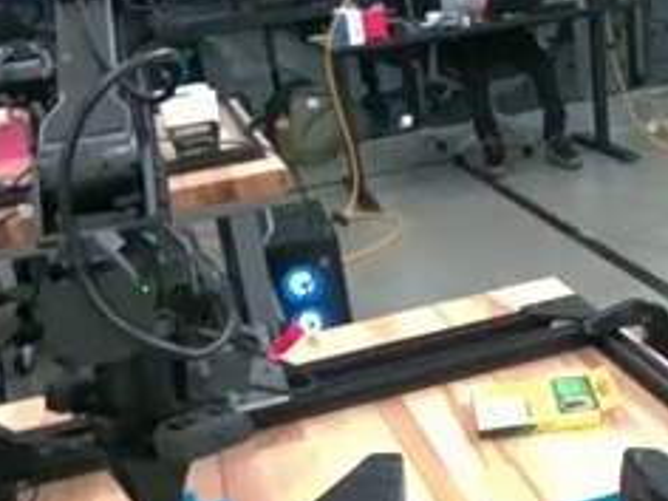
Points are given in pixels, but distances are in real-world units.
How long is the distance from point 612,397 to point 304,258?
5.868ft

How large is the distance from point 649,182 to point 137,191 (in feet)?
13.039

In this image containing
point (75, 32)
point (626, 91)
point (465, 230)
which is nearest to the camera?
point (75, 32)

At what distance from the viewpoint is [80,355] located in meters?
0.549

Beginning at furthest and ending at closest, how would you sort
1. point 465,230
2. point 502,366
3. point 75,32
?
point 465,230, point 502,366, point 75,32

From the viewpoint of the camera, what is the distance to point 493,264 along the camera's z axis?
3556mm

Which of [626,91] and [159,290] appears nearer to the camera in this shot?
[159,290]

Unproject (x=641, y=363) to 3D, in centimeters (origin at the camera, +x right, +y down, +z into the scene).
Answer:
(26.1, 9.5, 75.6)

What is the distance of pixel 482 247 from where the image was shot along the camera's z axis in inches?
147.93

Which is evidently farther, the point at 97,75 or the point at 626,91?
the point at 626,91

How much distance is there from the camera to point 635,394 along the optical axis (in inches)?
28.63

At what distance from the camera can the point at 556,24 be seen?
15.332 feet

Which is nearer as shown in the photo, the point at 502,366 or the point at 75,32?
the point at 75,32

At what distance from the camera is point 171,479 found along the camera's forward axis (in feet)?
2.049

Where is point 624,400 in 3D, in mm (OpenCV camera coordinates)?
(237, 121, 725)

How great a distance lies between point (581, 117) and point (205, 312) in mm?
4856

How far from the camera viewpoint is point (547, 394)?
2.453ft

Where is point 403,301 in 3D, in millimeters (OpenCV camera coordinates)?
(259, 188, 3358)

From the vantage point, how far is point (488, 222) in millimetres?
4074

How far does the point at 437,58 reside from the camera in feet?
15.421

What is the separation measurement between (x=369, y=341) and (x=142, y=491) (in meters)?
0.341

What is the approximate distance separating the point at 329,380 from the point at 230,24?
387.3 centimetres

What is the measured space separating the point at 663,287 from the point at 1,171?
212.9 cm
